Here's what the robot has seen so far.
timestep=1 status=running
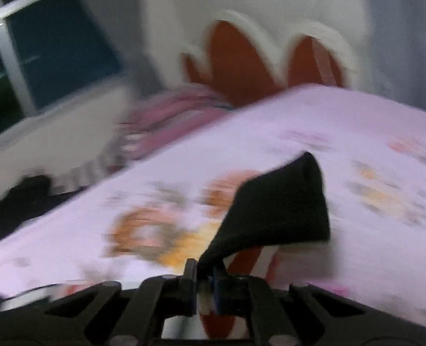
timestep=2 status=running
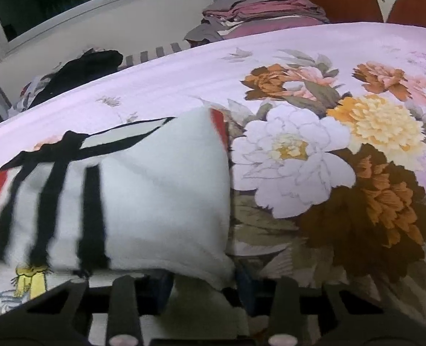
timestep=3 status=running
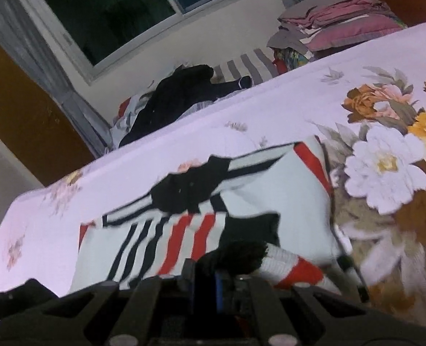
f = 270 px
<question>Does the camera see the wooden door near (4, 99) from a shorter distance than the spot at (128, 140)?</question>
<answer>no</answer>
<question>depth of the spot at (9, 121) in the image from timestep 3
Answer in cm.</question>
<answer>approximately 200.6 cm</answer>
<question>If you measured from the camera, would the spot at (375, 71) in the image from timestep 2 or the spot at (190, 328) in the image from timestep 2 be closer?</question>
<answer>the spot at (190, 328) in the image from timestep 2</answer>
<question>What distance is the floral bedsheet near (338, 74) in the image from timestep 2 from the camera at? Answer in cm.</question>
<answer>approximately 33.8 cm</answer>
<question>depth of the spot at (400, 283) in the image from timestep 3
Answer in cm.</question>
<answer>approximately 19.5 cm</answer>
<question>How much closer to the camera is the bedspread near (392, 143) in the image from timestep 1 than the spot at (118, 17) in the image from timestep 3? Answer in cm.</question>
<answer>131.5 cm</answer>
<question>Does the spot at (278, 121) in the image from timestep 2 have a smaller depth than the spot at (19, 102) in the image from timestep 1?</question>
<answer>yes</answer>
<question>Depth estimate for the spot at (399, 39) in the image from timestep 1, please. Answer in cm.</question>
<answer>approximately 50.0 cm</answer>
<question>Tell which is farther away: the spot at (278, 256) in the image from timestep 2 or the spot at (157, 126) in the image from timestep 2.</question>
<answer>the spot at (157, 126) in the image from timestep 2</answer>
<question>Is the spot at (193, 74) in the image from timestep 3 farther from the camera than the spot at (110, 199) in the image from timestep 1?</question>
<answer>yes</answer>
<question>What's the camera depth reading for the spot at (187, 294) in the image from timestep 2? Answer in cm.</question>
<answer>approximately 13.7 cm</answer>
